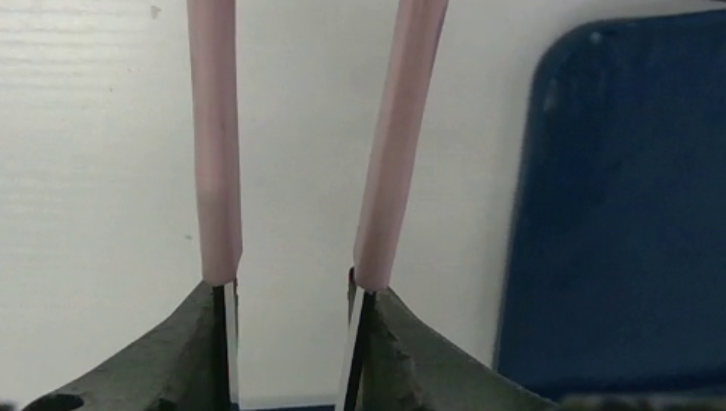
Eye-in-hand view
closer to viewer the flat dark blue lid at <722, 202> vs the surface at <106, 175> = surface at <106, 175>
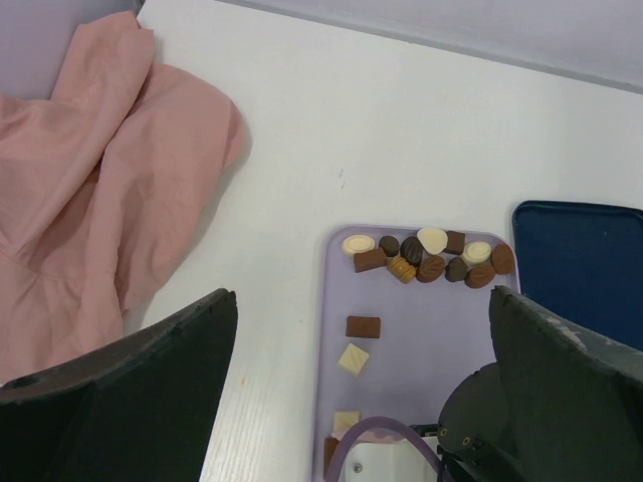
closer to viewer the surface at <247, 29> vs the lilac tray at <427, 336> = lilac tray at <427, 336>
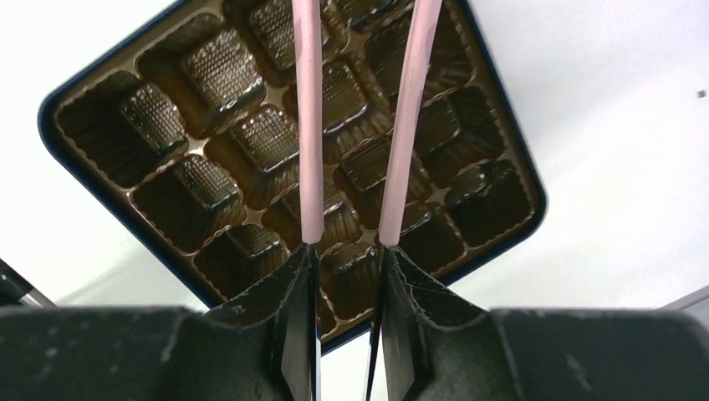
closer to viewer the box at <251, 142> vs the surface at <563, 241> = box at <251, 142>
